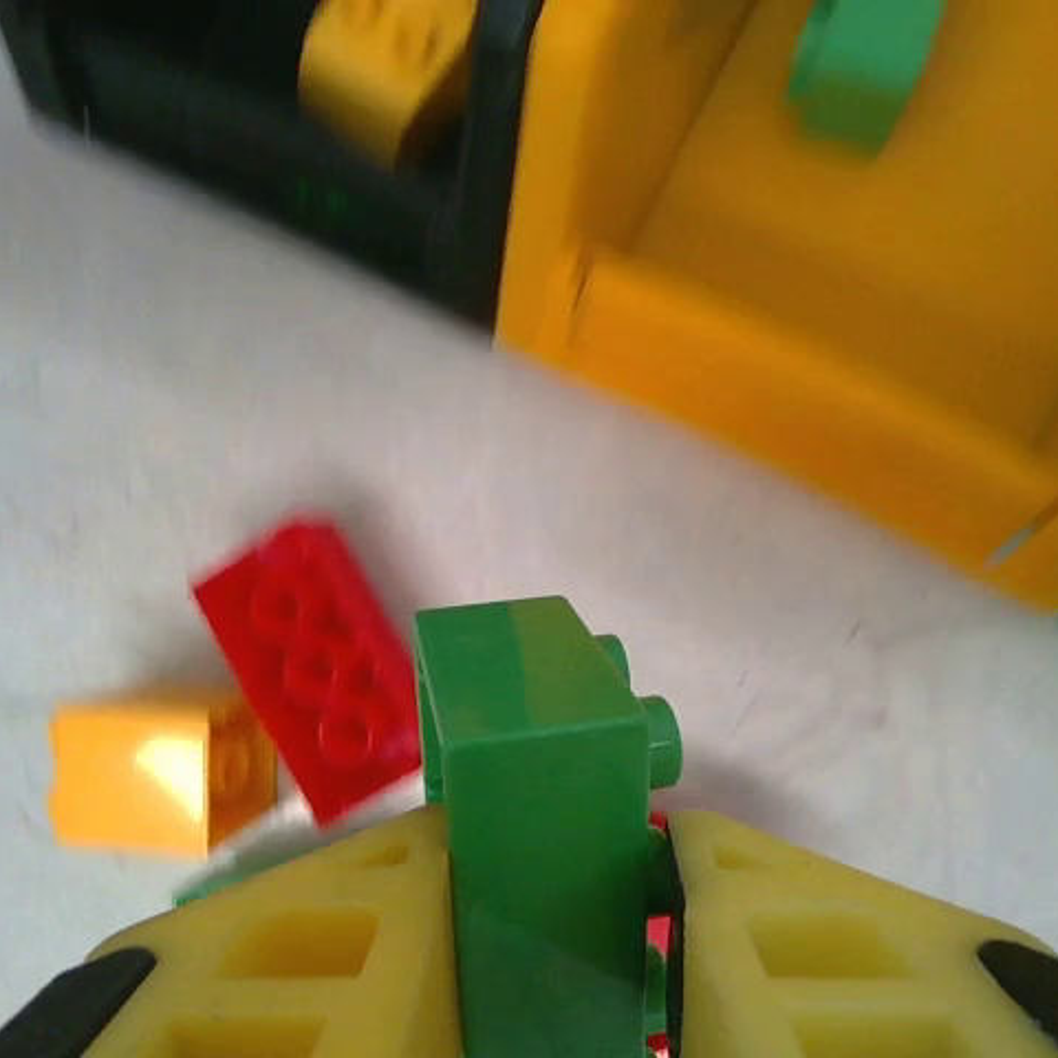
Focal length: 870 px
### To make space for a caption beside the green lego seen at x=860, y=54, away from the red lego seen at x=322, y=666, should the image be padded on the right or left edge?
right

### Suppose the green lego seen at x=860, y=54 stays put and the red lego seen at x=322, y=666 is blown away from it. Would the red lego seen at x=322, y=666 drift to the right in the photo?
no

